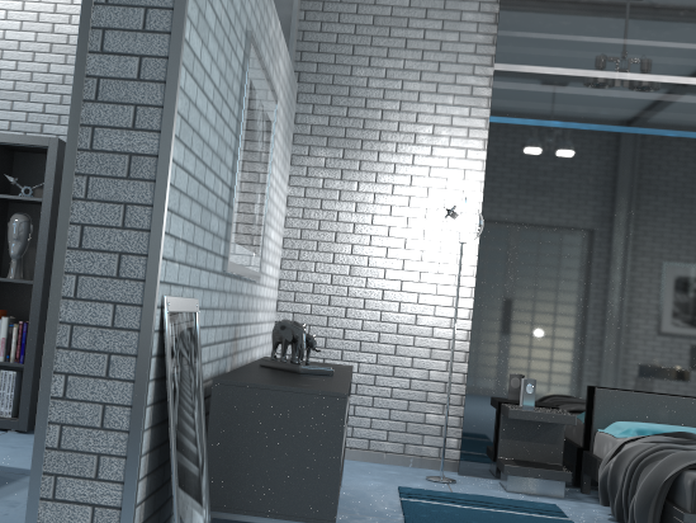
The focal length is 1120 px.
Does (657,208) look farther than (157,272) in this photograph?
Yes

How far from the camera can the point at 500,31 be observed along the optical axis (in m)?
7.58

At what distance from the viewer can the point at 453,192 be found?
7688mm

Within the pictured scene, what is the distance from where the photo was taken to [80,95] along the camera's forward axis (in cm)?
320

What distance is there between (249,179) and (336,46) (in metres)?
2.85

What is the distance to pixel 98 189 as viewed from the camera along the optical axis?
3.19 metres

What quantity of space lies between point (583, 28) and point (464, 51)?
2.56 ft

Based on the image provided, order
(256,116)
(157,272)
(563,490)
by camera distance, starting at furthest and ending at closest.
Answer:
(563,490)
(256,116)
(157,272)

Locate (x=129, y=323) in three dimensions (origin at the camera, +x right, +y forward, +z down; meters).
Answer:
(-0.62, 3.17, 0.18)

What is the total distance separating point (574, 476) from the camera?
7.44 metres

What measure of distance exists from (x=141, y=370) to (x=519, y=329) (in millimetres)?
4650

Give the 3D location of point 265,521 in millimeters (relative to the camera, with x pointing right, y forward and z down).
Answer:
(-310, 4211, 969)

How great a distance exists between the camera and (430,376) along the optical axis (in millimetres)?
7630

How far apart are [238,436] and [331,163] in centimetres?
374

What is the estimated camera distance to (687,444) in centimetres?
625

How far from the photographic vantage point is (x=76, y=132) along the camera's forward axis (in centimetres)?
319

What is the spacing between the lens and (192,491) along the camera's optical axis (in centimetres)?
358

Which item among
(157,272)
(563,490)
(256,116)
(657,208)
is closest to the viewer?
(157,272)

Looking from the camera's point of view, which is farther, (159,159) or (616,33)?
(616,33)

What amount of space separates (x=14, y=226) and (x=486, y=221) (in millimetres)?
3103

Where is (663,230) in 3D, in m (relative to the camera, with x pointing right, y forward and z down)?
(2.02, 7.51, -0.20)

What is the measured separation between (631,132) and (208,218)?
166 inches
